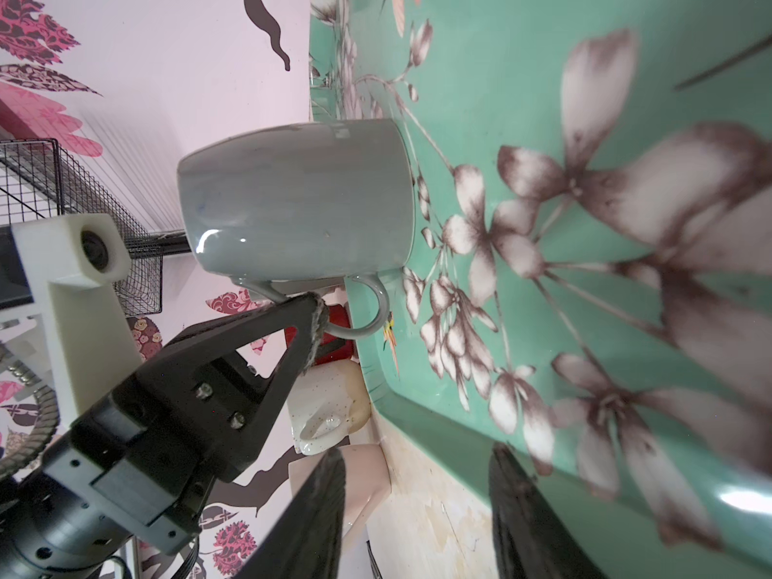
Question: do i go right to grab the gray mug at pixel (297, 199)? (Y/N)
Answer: N.

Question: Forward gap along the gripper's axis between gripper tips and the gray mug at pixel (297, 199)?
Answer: 85 mm.

